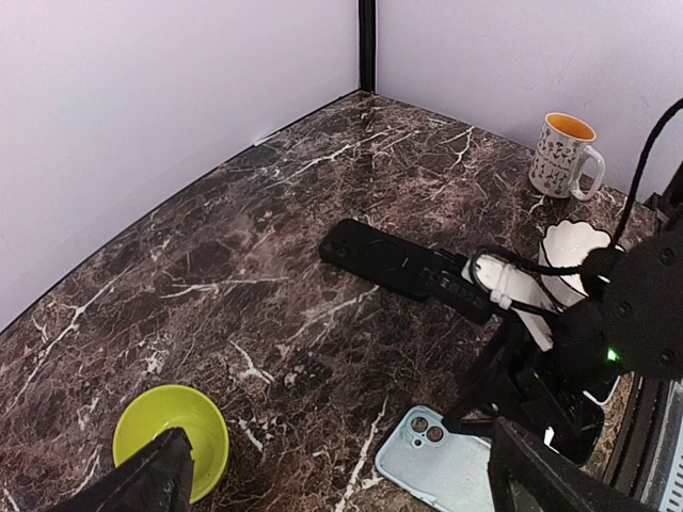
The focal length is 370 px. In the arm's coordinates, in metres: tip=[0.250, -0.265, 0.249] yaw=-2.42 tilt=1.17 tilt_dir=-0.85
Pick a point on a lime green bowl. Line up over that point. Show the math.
Lime green bowl: pixel (162, 408)
Going straight down, the gripper lands at: (346, 509)
Offset right in the picture: about -0.171 m
Offset up in the picture: about 0.081 m
Picture right, in the arm's axes = (cos(yaw), sin(yaw)) = (cos(-2.42), sin(-2.42)) = (-0.751, -0.661)
Picture up, in the arm's axes = (-sin(yaw), cos(yaw)) = (0.661, -0.751)
Move = offset right * picture right + offset up * picture up = -0.171 * (-0.751, -0.661) + 0.081 * (0.661, -0.751) = (0.182, 0.052) m
Goal = tip + move = (0.250, -0.265) + (0.182, 0.052) = (0.432, -0.213) m
Length of the move = sqrt(0.182^2 + 0.052^2) = 0.189 m
Lined up before the move (within 0.02 m)? 0.189 >= 0.02, so no
